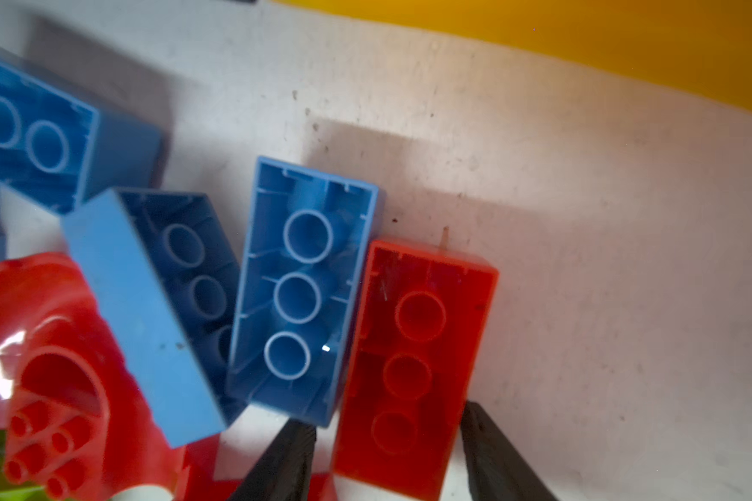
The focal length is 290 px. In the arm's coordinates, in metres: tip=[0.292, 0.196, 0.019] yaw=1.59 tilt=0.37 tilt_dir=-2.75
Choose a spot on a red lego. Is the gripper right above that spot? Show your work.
Red lego: at (427, 287)
Spot straight below the gripper: (381, 419)
Gap right in the picture ≈ 0.014 m
Gap up in the picture ≈ 0.044 m
Picture right, in the arm's axes = (cos(yaw), sin(yaw)) = (cos(1.59), sin(1.59)) = (-0.019, 1.000)
Picture up, in the arm's axes = (-sin(yaw), cos(yaw)) = (-1.000, -0.019)
Move = gap right × picture right + gap up × picture up = 0.014 × (-0.019, 1.000) + 0.044 × (-1.000, -0.019) = (-0.044, 0.013) m
Target = tip + move = (0.292, 0.196) + (-0.044, 0.013) = (0.248, 0.209) m
Distance to move = √((-0.044)² + 0.013²) = 0.046 m
Lined up (within 0.02 m)? 0.046 ≥ 0.02, so no
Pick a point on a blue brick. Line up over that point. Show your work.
Blue brick: at (151, 251)
Spot straight below the gripper: (381, 419)
Gap right in the picture ≈ -0.060 m
Gap up in the picture ≈ 0.052 m
Picture right, in the arm's axes = (cos(yaw), sin(yaw)) = (cos(1.59), sin(1.59)) = (-0.019, 1.000)
Picture up, in the arm's axes = (-sin(yaw), cos(yaw)) = (-1.000, -0.019)
Move = gap right × picture right + gap up × picture up = -0.060 × (-0.019, 1.000) + 0.052 × (-1.000, -0.019) = (-0.051, -0.061) m
Target = tip + move = (0.292, 0.196) + (-0.051, -0.061) = (0.241, 0.135) m
Distance to move = √((-0.051)² + (-0.061)²) = 0.080 m
Lined up before moving (within 0.02 m)? 0.080 ≥ 0.02, so no
